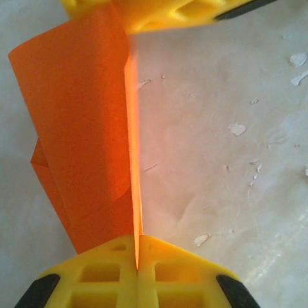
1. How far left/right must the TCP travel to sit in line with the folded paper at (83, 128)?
2.7 centimetres to the left
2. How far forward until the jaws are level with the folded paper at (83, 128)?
4.6 centimetres
